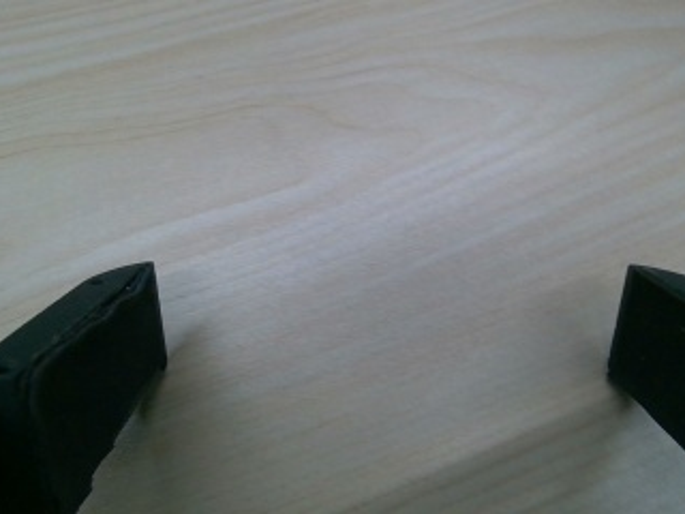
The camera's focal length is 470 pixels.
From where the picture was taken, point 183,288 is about 10.8 centimetres away.
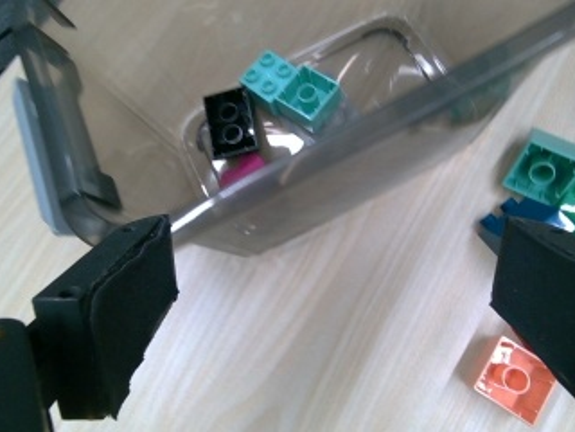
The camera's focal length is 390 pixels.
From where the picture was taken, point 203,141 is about 29.6 centimetres away.
